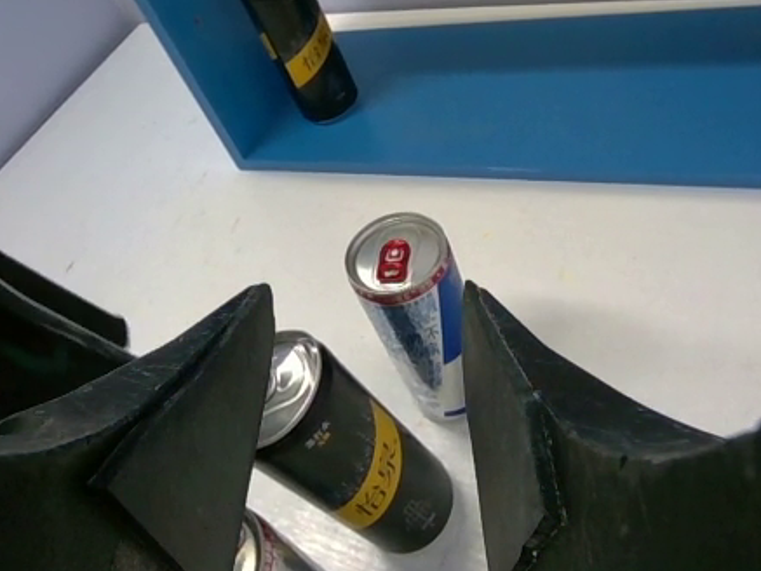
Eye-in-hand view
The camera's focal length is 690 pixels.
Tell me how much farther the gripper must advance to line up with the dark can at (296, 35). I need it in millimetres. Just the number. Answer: 392
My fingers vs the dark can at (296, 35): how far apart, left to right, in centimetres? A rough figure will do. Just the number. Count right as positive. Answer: -7
